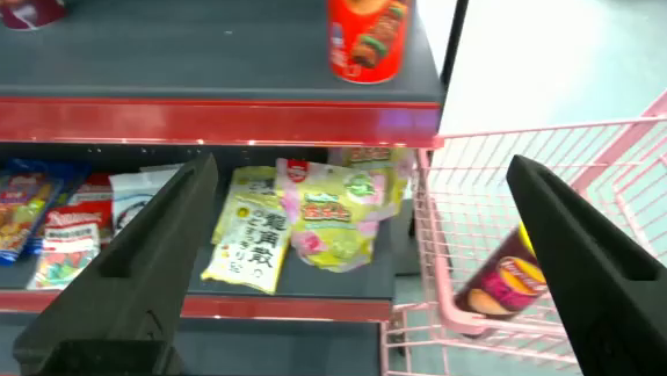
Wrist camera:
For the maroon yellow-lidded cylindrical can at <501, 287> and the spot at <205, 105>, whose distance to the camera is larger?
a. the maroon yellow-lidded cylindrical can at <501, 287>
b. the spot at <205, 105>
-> a.
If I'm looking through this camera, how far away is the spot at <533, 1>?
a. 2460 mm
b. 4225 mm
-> a.
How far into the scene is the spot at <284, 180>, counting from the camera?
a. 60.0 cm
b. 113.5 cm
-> a.
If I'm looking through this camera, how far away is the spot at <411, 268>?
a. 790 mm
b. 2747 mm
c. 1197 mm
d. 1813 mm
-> c.
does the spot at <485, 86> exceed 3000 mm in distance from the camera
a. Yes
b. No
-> b.
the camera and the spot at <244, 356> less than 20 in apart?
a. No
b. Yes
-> a.
